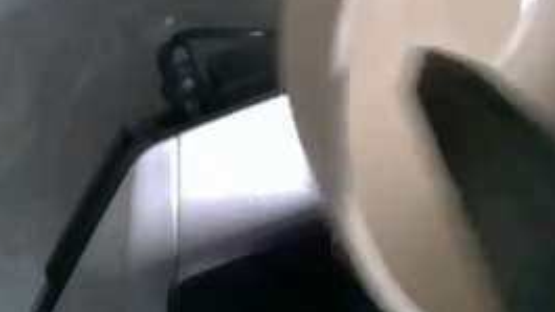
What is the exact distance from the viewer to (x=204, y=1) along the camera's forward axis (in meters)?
0.629

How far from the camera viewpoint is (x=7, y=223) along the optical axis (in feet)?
2.057

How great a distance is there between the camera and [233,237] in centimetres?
45.9

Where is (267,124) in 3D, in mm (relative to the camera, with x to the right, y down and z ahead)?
(-8, -20, 435)

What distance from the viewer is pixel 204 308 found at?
0.482m

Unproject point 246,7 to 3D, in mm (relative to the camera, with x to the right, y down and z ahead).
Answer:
(-30, -140, 642)

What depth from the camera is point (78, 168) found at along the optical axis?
632mm

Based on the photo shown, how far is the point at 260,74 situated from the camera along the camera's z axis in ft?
1.496

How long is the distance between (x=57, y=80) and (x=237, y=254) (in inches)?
10.23

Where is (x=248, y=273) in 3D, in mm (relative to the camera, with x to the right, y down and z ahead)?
(-22, 79, 476)

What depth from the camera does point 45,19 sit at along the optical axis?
1.922ft

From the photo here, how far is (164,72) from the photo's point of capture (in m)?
0.441

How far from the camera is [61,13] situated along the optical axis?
1.933 ft
